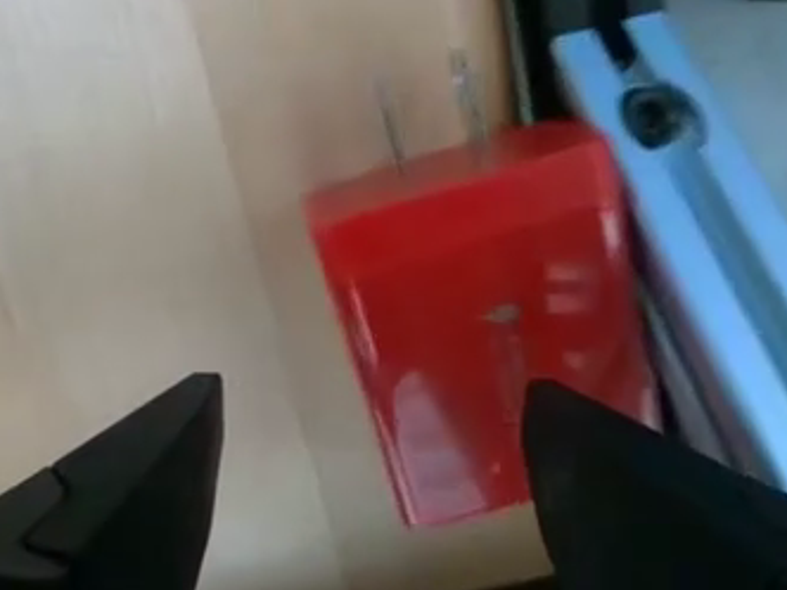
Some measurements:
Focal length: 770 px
The red plug block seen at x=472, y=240: left or right of the hand?
right
How much more forward travel do the fingers need to be level with the red plug block? In m, please.
0.011 m
In the wrist camera's image, what's the vertical gap between the red plug block and the gripper's pointing direction? In m, please.
up 0.022 m
